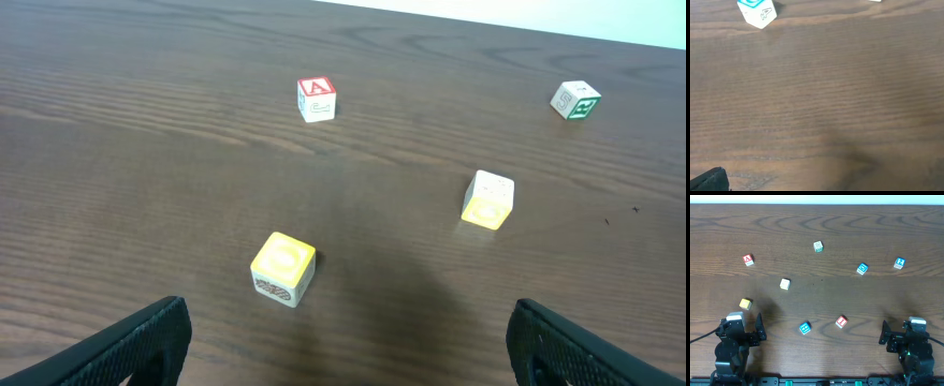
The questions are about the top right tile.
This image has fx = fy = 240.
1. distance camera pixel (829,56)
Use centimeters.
26.2 cm
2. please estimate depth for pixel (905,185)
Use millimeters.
176 mm
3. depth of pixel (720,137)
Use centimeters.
22.6 cm
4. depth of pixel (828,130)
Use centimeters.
21.2 cm
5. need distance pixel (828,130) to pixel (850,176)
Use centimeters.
4.5 cm
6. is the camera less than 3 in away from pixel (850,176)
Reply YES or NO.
NO
